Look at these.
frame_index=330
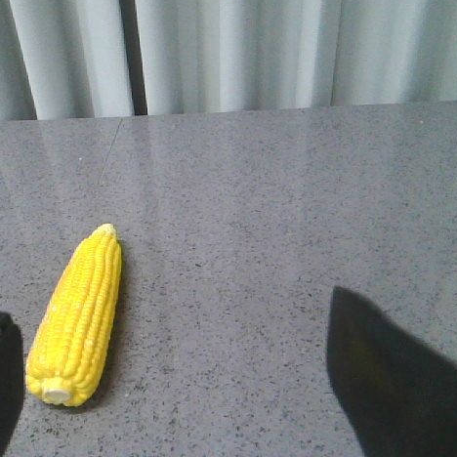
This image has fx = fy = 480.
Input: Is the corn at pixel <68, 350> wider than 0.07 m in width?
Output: No
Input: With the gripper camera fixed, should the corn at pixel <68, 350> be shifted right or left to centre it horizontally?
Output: Right
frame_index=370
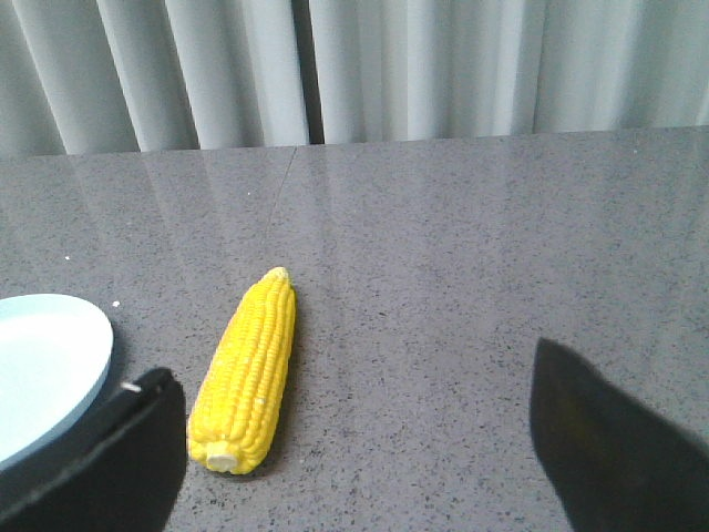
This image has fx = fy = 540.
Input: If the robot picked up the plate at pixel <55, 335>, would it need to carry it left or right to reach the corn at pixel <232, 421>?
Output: Right
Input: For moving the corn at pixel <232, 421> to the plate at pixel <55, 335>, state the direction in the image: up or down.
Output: Up
